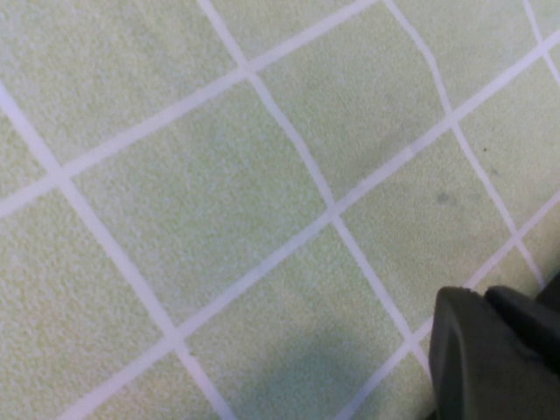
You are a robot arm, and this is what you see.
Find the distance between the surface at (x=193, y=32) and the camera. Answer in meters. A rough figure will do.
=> Around 0.12 m.
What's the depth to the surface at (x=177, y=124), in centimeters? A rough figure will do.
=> Around 11 cm.
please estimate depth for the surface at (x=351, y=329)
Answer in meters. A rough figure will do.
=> Around 0.13 m.
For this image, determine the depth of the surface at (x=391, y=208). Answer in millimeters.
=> Around 136 mm.
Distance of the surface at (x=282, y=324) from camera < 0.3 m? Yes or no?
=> Yes.
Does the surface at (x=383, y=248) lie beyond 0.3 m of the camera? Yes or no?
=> No.
